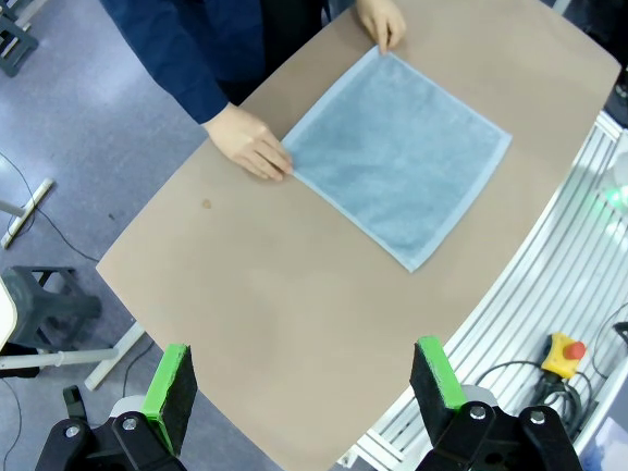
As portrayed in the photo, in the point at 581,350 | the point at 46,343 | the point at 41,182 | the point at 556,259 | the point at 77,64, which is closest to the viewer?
the point at 581,350

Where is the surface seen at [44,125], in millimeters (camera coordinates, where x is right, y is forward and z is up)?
(-1620, 1930, 671)

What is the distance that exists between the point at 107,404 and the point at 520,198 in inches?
72.17

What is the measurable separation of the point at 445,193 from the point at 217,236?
1.403ft

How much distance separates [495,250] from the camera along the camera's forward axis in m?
0.662

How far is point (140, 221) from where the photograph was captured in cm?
74.1

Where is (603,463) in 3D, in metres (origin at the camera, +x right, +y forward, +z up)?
(0.662, 0.610, -0.512)

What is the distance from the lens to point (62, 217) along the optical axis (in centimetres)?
177.0

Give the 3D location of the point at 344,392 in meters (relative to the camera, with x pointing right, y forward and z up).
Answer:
(0.053, 0.637, -0.266)

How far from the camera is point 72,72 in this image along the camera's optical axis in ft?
6.548

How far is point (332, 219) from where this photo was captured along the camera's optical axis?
2.308 feet

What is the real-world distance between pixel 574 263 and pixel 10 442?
2704 mm

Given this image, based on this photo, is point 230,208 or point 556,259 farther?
point 556,259

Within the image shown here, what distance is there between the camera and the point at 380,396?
629mm

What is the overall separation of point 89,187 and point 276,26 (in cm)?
148.5

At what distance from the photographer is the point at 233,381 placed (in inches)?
25.92

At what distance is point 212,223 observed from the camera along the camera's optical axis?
2.375 feet

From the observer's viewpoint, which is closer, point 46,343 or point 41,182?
point 46,343

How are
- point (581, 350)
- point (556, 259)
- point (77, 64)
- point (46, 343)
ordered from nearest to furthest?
point (581, 350) → point (556, 259) → point (46, 343) → point (77, 64)

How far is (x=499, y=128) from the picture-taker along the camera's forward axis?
27.98 inches

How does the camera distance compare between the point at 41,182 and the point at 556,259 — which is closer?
the point at 556,259

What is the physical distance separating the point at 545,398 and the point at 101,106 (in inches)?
91.10

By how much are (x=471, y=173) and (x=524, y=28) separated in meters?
0.434
